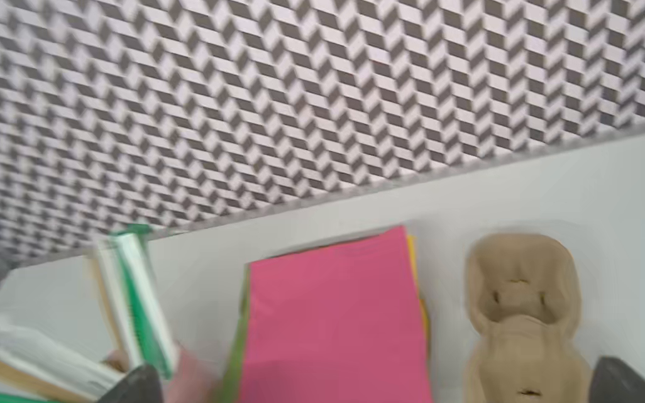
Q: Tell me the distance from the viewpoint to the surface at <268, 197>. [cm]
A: 68.3 centimetres.
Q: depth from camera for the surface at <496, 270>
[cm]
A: 45.2 centimetres.
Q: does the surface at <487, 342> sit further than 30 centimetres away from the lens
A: Yep.
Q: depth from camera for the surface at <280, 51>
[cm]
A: 51.9 centimetres.
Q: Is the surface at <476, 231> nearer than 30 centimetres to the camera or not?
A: Nope.
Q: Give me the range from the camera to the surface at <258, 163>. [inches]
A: 25.2 inches.
